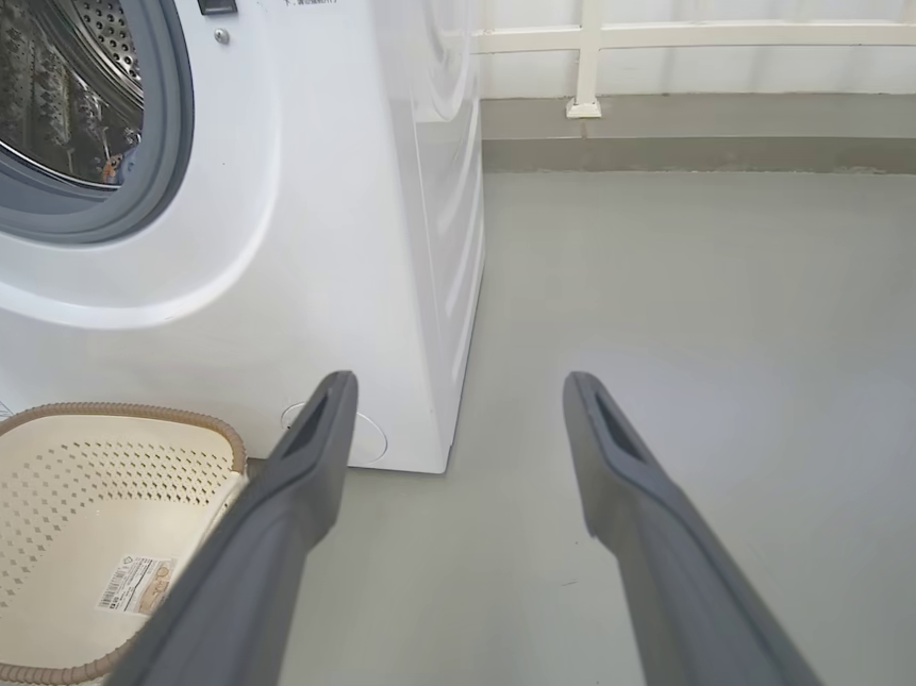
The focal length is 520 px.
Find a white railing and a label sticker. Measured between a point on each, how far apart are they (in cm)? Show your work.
White railing: pixel (587, 38), depth ≈ 99.3 cm
Label sticker: pixel (133, 594), depth ≈ 49.8 cm
Difference in the image plane ≈ 98.1 cm
Depth difference = 99.3 - 49.8 = 49.5 cm
Total distance = √(difference in the image plane² + depth difference²) = √(98.1² + 49.5²) = 109.9 cm
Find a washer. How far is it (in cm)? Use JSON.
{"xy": [15, 110], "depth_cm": 54.0}
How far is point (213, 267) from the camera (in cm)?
42.1
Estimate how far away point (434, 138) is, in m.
0.409
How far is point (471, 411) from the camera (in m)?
0.637
